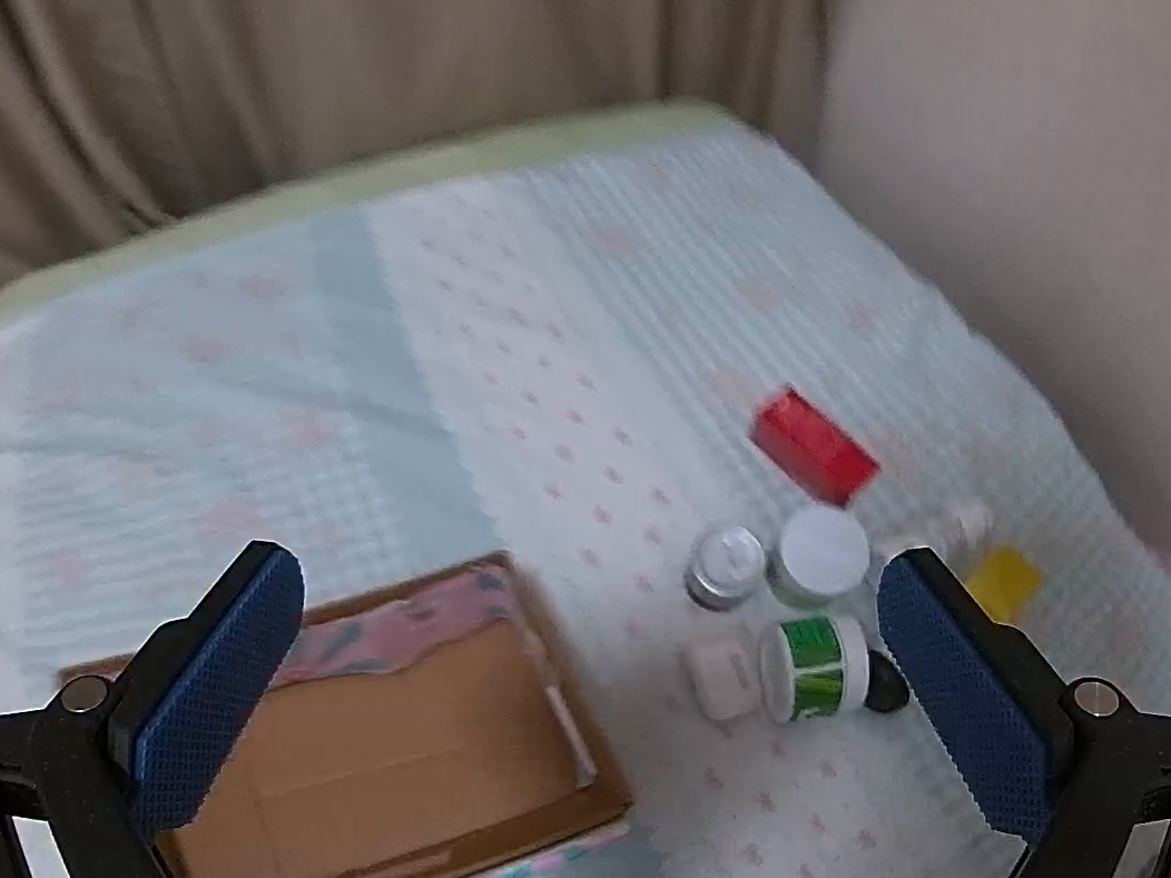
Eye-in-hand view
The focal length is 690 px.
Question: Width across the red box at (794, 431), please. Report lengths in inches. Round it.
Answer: I'd say 2 in.

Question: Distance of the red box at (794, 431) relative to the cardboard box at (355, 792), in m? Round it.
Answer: The distance is about 0.43 m.

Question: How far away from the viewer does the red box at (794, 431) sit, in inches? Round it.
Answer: Looks like 21 in.

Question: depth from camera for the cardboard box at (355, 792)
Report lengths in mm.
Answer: I'd estimate 367 mm.

